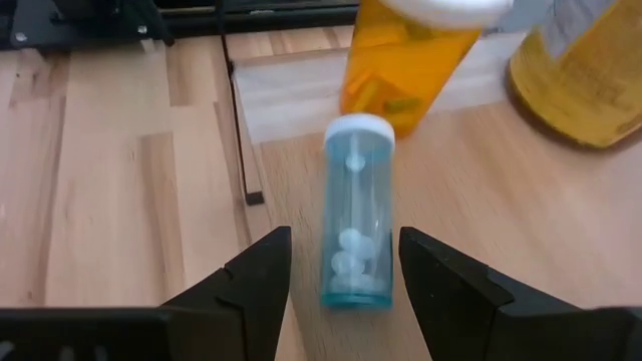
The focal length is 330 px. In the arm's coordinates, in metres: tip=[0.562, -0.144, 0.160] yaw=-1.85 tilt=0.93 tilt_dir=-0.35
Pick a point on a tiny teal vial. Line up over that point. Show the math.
Tiny teal vial: at (357, 226)
Going straight down, the gripper lands at: (352, 237)
Error right in the image ≈ 0.001 m
Error up in the image ≈ 0.001 m
Image right, in the arm's axes = (cos(yaw), sin(yaw)) = (cos(-1.85), sin(-1.85)) = (-0.276, -0.961)
Image up, in the arm's axes = (-sin(yaw), cos(yaw)) = (0.961, -0.276)
Move = error right * image right + error up * image up = 0.001 * (-0.276, -0.961) + 0.001 * (0.961, -0.276) = (0.001, -0.001) m
New position = tip + move = (0.562, -0.144) + (0.001, -0.001) = (0.563, -0.145) m
Distance to move = sqrt(0.001^2 + (-0.001)^2) = 0.001 m
Lined up before the move (within 0.02 m)? 0.001 < 0.02, so yes
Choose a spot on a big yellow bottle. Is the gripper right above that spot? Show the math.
Big yellow bottle: at (581, 69)
Going straight down, the gripper lands at: (352, 237)
Error right in the image ≈ 0.089 m
Error up in the image ≈ 0.062 m
Image right, in the arm's axes = (cos(yaw), sin(yaw)) = (cos(-1.85), sin(-1.85)) = (-0.276, -0.961)
Image up, in the arm's axes = (-sin(yaw), cos(yaw)) = (0.961, -0.276)
Move = error right * image right + error up * image up = 0.089 * (-0.276, -0.961) + 0.062 * (0.961, -0.276) = (0.035, -0.103) m
New position = tip + move = (0.562, -0.144) + (0.035, -0.103) = (0.597, -0.247) m
Distance to move = sqrt(0.035^2 + (-0.103)^2) = 0.109 m
Lined up (within 0.02 m)? 0.109 >= 0.02, so no
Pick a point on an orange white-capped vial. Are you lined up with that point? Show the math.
Orange white-capped vial: at (402, 65)
Going straight down, the gripper lands at: (352, 237)
Error right in the image ≈ 0.013 m
Error up in the image ≈ 0.045 m
Image right, in the arm's axes = (cos(yaw), sin(yaw)) = (cos(-1.85), sin(-1.85)) = (-0.276, -0.961)
Image up, in the arm's axes = (-sin(yaw), cos(yaw)) = (0.961, -0.276)
Move = error right * image right + error up * image up = 0.013 * (-0.276, -0.961) + 0.045 * (0.961, -0.276) = (0.040, -0.025) m
New position = tip + move = (0.562, -0.144) + (0.040, -0.025) = (0.602, -0.169) m
Distance to move = sqrt(0.040^2 + (-0.025)^2) = 0.047 m
Lined up (within 0.02 m)? 0.047 >= 0.02, so no
